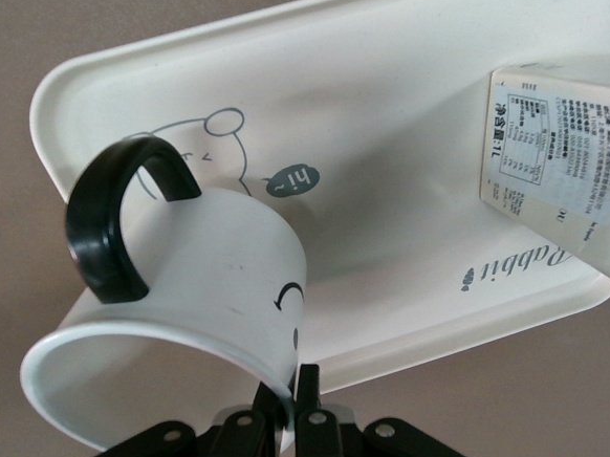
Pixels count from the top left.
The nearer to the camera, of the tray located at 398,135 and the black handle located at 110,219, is the black handle.
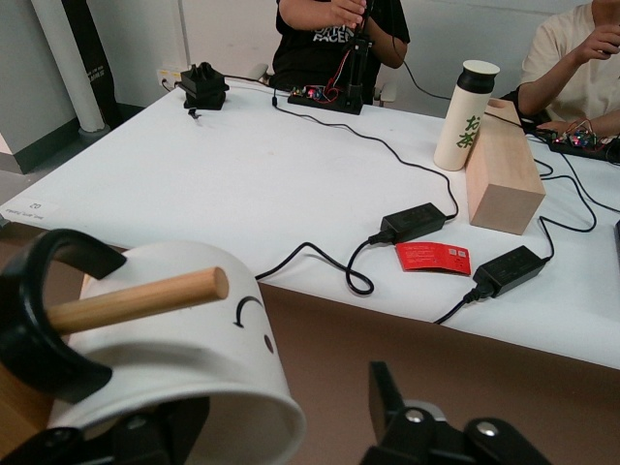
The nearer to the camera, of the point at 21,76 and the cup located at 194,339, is the cup located at 194,339.
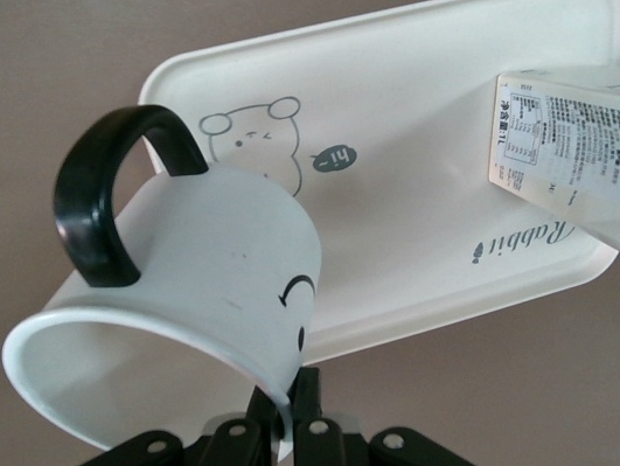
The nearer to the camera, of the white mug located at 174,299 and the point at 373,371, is the white mug located at 174,299.
